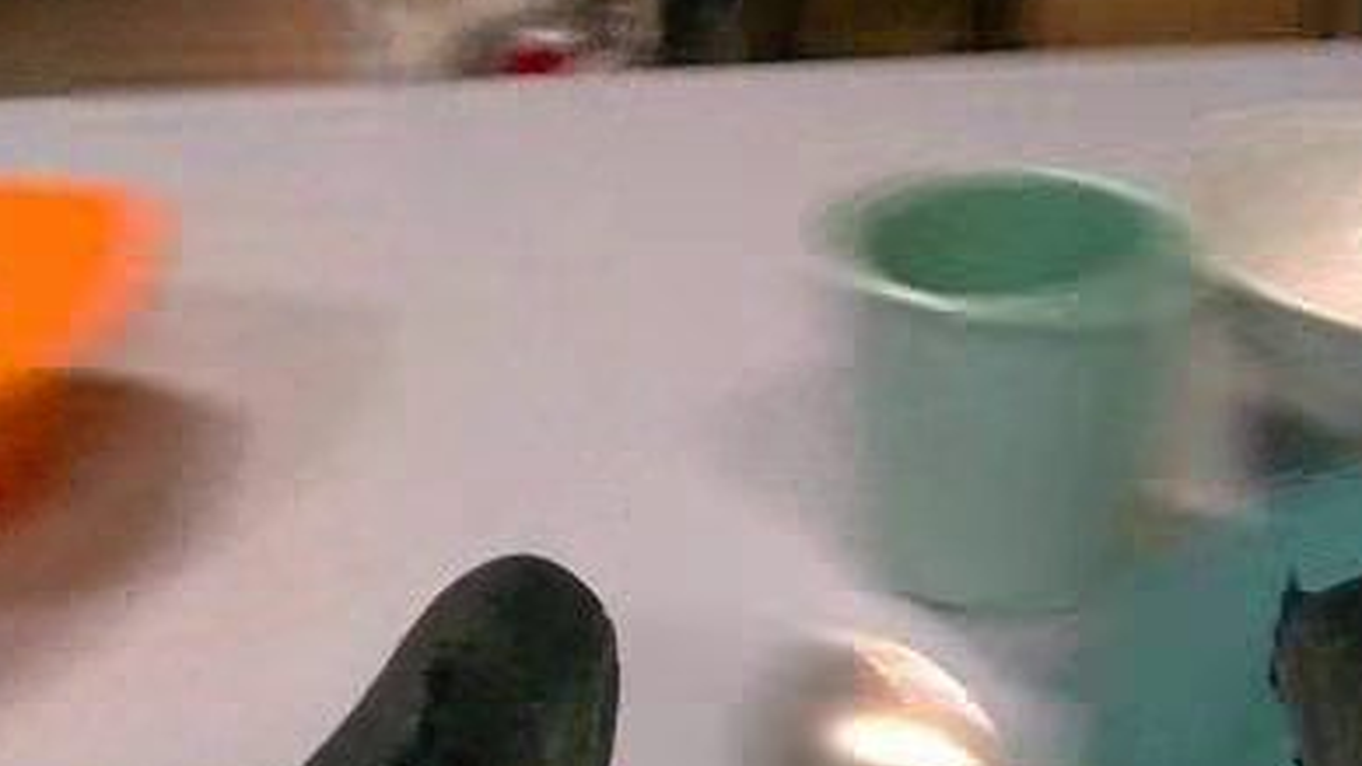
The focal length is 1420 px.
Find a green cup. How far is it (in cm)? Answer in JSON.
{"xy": [1020, 445], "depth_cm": 29.7}
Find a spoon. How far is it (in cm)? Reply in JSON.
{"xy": [891, 753], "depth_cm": 27.9}
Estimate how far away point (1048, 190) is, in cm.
32.6
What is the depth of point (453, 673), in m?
0.080
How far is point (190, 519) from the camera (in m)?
0.361
